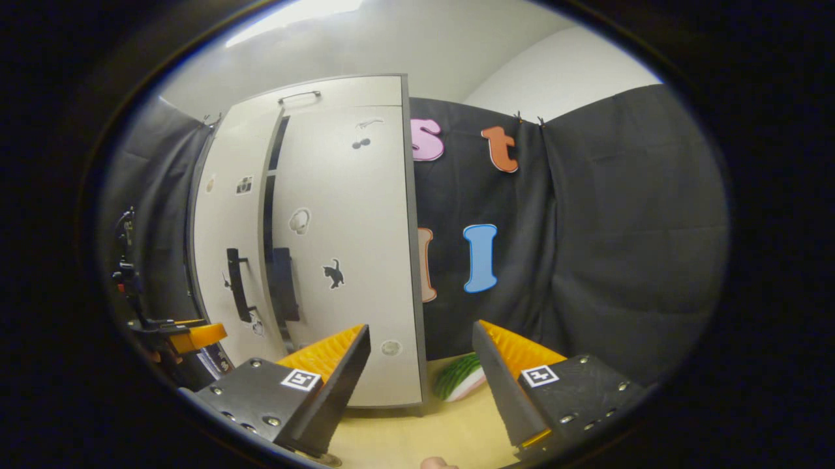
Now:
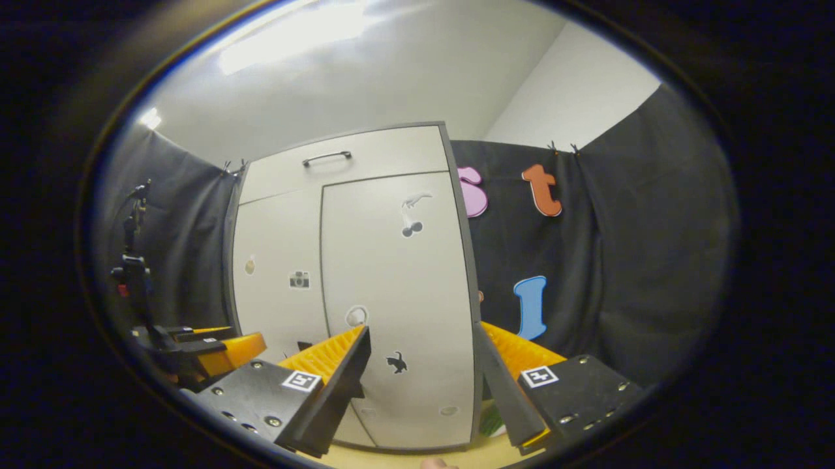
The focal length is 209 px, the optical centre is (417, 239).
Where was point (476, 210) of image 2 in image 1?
[431, 155]
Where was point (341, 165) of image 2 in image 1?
[310, 101]
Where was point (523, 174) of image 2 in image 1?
[482, 132]
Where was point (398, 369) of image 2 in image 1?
[335, 281]
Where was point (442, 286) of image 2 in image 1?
[382, 193]
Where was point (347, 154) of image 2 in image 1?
[317, 92]
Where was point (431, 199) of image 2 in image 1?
[383, 126]
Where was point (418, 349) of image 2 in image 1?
[356, 254]
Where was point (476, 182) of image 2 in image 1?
[435, 132]
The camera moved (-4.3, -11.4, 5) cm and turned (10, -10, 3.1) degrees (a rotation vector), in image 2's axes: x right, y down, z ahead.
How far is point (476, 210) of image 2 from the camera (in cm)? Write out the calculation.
Same point in image 1: (431, 155)
Lens distortion: too large to triangulate
Estimated depth ≈ 75.7 cm
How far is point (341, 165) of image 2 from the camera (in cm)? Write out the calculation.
Same point in image 1: (310, 101)
Lens distortion: too large to triangulate
Estimated depth ≈ 40.2 cm
